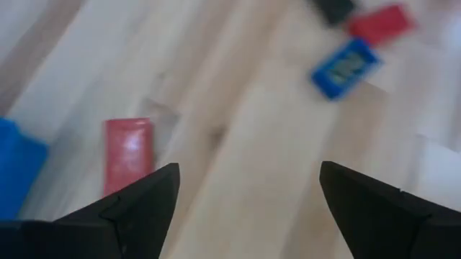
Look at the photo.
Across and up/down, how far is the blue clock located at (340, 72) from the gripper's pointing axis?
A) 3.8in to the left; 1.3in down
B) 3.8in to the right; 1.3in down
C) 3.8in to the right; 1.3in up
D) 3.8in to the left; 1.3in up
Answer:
C
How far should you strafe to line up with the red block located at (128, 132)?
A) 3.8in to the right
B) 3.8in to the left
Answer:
B
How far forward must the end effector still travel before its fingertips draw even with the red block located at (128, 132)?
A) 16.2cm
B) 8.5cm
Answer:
B
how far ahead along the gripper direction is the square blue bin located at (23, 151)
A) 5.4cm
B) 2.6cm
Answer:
A
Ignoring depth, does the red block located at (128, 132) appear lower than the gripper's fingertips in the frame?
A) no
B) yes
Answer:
A
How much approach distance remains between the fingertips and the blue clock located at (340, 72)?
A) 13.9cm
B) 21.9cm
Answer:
A
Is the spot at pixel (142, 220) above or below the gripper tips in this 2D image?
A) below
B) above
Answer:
A
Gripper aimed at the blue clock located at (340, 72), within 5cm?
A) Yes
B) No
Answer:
B
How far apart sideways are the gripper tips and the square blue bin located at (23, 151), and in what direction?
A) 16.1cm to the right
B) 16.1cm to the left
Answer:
B
